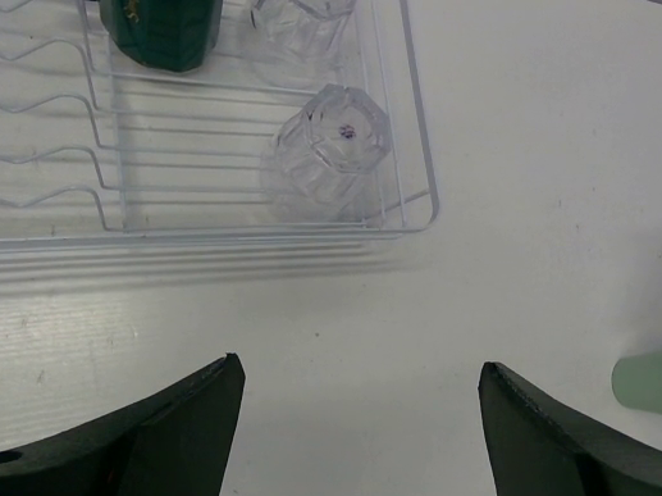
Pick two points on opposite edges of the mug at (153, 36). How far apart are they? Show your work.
True size ≈ 7.8 cm
Edge pixels: (109, 36), (217, 36)
Apparent size = 217 - 109 = 108 px
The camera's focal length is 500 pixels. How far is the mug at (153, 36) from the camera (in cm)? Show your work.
Distance = focal length × true size / apparent size = 500 × 7.8 / 108 = 36.1 cm
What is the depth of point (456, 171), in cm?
52.5
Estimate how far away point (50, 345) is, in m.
0.354
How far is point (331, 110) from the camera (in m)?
0.347
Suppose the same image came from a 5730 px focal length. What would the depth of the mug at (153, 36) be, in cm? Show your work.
Distance = focal length × true size / apparent size = 5730 × 7.8 / 108 = 413.8 cm
